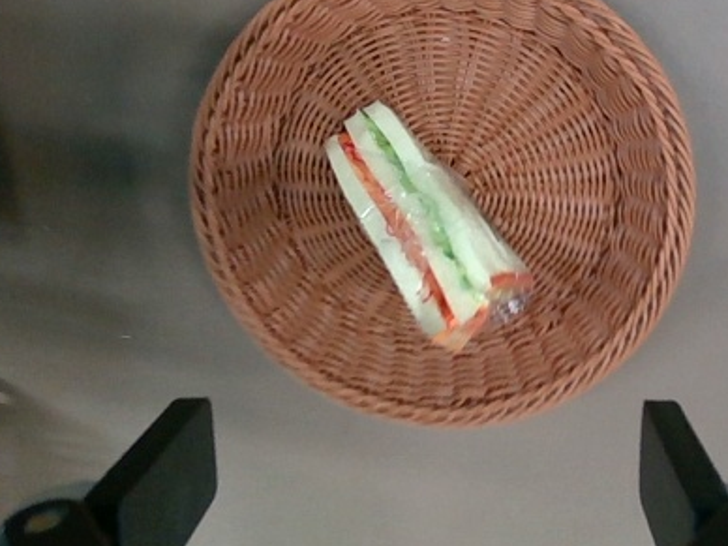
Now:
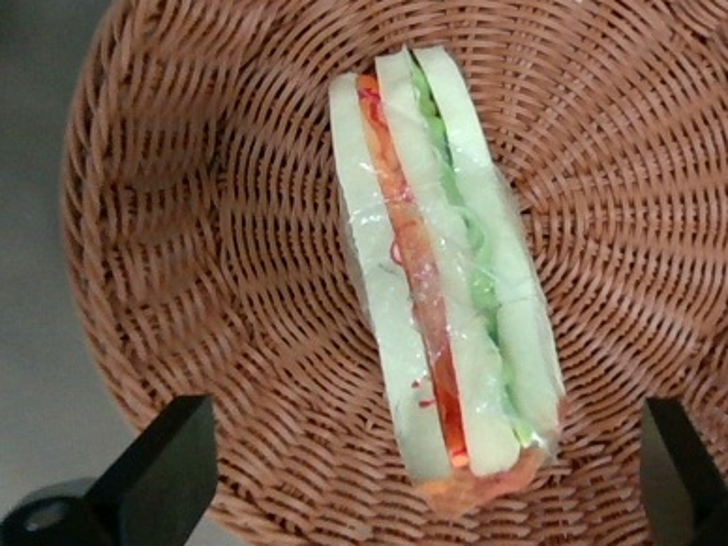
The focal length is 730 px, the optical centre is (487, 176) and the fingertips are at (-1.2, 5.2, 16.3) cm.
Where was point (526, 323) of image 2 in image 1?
[464, 241]
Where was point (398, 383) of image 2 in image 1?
[410, 294]
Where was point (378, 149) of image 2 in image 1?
[362, 176]
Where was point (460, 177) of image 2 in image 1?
[410, 175]
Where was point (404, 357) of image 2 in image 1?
[408, 280]
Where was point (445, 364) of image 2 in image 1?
[430, 277]
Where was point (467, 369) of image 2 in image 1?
[441, 275]
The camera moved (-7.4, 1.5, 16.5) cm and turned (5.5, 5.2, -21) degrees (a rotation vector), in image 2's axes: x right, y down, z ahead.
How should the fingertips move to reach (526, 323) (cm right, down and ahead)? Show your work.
Match in image 1: (464, 241)
Lens distortion: small
With the camera's turn undone = (464, 241) rotated by (-5.5, -5.2, 21) degrees = (363, 287)
Parallax in x = 363 − 526 = -163 px
Pixels from centre = 363 − 487 = -124 px
Depth = (focal length × move right − pixels from centre × move ahead) ÷ parallax = (730 × (-7.4) − (-124) × 16.5) ÷ (-163) = (-5402 − (-2046)) ÷ (-163) = -3356 ÷ (-163) = 20.6 cm
Right of the camera = (x − centre x) × depth ÷ focal length = (526 − 487) × 20.6 ÷ 730 = 1.1 cm
Down from the camera = (y − centre y) × depth ÷ focal length = (323 − 176) × 20.6 ÷ 730 = 4.1 cm
From the fingertips = (right, down, depth) − fingertips = (1.1, 4.1, 20.6) − (-1.2, 5.2, 16.3) = (2.3, -1.1, 4.3) cm
Between the fingers? no
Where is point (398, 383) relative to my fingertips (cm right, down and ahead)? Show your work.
Match in image 1: (410, 294)
Lens distortion: small
With the camera's turn undone = (410, 294) rotated by (-5.5, -5.2, 21) degrees = (290, 319)
Parallax in x = 290 − 398 = -108 px
Pixels from centre = 290 − 487 = -197 px
Depth = (focal length × move right − pixels from centre × move ahead) ÷ parallax = (730 × (-7.4) − (-197) × 16.5) ÷ (-108) = (-5402 − (-3250.5)) ÷ (-108) = -2151.5 ÷ (-108) = 19.9 cm
Right of the camera = (x − centre x) × depth ÷ focal length = (398 − 487) × 19.9 ÷ 730 = -2.4 cm
Down from the camera = (y − centre y) × depth ÷ focal length = (383 − 176) × 19.9 ÷ 730 = 5.6 cm
From the fingertips = (right, down, depth) − fingertips = (-2.4, 5.6, 19.9) − (-1.2, 5.2, 16.3) = (-1.2, 0.4, 3.6) cm
Between the fingers? no
